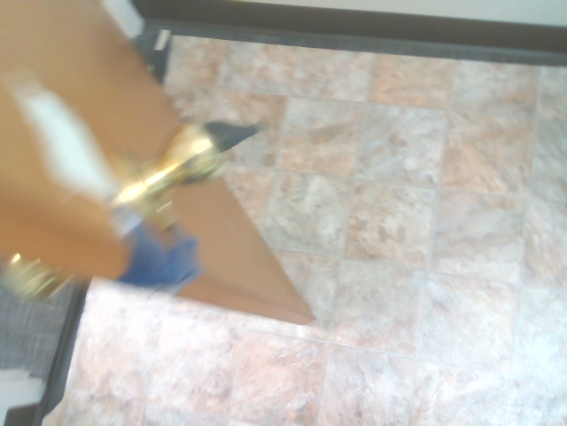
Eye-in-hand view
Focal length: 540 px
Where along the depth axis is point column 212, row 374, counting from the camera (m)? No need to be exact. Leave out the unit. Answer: 1.23
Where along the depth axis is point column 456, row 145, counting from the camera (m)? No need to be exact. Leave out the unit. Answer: 1.28
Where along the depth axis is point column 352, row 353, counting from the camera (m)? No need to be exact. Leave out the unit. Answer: 1.21
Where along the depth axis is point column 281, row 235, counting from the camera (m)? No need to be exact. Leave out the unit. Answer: 1.28
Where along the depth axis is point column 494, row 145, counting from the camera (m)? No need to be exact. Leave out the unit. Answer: 1.27
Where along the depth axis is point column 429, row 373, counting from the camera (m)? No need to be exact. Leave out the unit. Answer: 1.18
